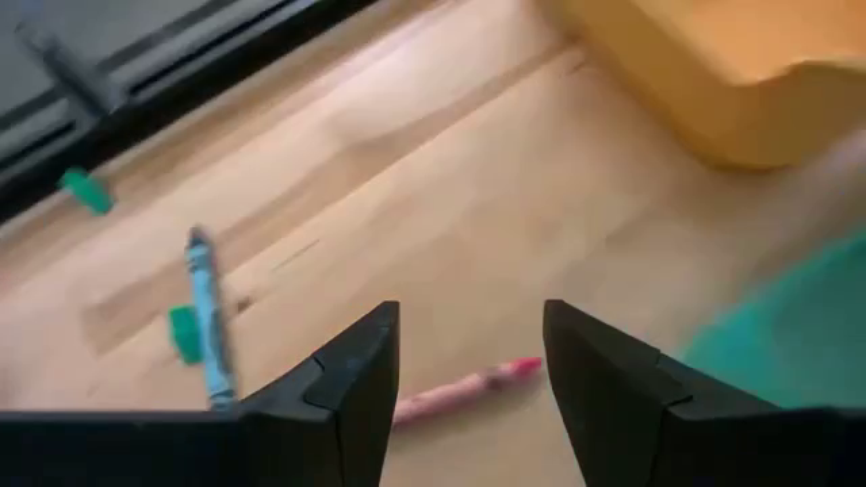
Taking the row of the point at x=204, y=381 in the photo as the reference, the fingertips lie above it.
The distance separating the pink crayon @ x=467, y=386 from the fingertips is 6.8 centimeters.
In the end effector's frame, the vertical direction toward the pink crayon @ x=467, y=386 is down.
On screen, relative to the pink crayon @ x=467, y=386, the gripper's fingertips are higher.
